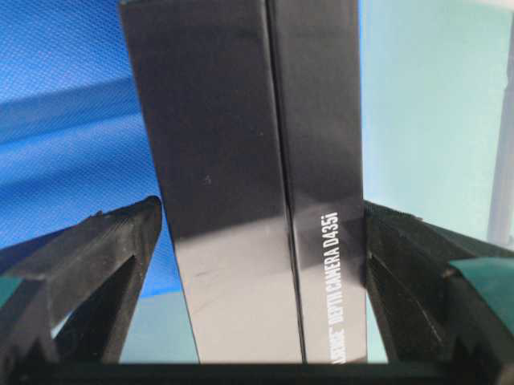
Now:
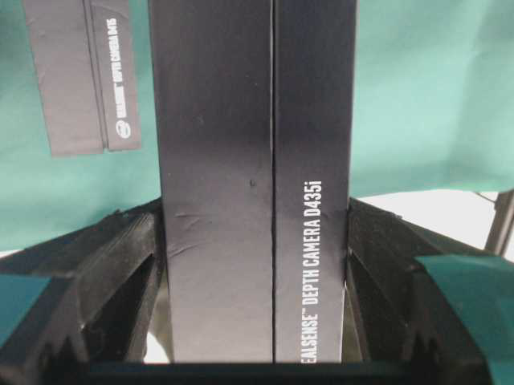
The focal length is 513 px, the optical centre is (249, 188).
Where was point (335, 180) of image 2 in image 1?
moved
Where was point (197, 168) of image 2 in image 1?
out of view
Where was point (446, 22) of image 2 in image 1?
out of view
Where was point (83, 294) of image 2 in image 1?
on the gripper
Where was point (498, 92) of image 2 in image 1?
out of view
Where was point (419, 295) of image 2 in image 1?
on the gripper
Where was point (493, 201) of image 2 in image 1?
out of view
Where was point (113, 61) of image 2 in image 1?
out of view
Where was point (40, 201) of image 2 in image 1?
out of view
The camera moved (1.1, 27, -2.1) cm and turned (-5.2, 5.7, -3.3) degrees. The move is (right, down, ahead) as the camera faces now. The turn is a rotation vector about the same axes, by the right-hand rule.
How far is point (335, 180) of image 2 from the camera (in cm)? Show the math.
In image 1: it moved, so can't triangulate
Depth ~ 14.9 cm
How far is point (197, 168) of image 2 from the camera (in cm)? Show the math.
In image 1: out of view, so can't triangulate
Depth ~ 14.6 cm
